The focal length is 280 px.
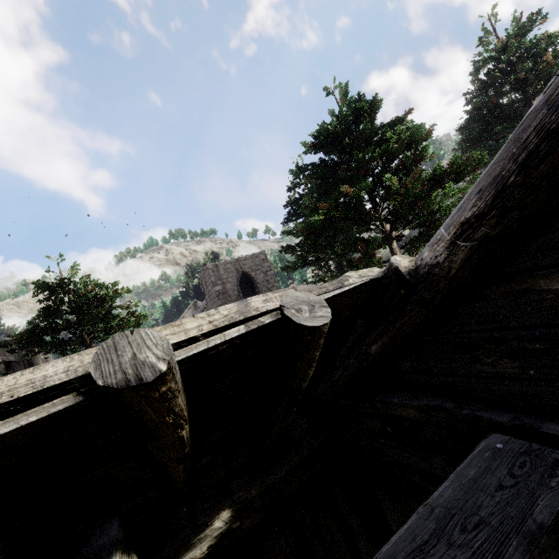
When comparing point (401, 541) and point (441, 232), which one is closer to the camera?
point (401, 541)

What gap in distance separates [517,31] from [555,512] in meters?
18.4

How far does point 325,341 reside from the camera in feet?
7.72

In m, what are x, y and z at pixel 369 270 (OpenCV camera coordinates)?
(0.65, -0.07, 2.03)

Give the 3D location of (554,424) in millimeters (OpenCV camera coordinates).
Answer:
(1447, 762, 1473)

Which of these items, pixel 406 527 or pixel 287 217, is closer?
pixel 406 527

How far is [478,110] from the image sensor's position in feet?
41.5

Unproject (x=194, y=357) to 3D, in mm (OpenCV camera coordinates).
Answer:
(-408, 374, 1338)

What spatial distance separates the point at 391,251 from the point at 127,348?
29.0 feet

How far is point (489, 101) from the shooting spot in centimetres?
1247

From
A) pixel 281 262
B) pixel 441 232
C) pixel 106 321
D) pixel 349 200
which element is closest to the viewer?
pixel 441 232

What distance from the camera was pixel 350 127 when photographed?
8016 mm

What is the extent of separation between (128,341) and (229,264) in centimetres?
2481

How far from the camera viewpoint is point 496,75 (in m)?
12.3

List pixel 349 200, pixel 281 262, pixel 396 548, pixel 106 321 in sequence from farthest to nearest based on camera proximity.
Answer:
1. pixel 281 262
2. pixel 106 321
3. pixel 349 200
4. pixel 396 548

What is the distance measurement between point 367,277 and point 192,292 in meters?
62.3

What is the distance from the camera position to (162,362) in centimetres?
104

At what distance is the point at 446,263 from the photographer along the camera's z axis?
66.1 inches

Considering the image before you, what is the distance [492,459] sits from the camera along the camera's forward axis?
4.50ft

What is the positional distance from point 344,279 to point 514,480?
1256 millimetres

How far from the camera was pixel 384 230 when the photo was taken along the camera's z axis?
8852mm

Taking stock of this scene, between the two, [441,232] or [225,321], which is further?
[441,232]

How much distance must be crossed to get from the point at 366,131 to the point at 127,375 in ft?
25.9
